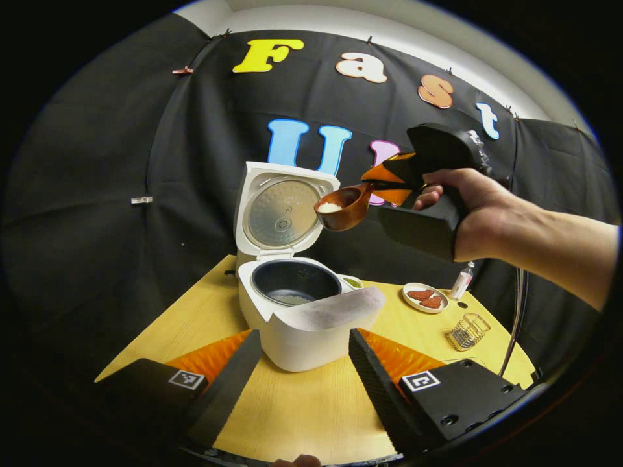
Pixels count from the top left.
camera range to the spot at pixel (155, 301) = 77 centimeters
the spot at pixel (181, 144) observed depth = 70 centimeters
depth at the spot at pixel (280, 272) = 53 centimeters
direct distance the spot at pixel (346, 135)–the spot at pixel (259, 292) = 72 centimeters
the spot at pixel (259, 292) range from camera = 38 centimeters
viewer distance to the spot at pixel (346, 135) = 74 centimeters
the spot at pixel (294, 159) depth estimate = 77 centimeters
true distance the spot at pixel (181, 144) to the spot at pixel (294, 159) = 52 centimeters
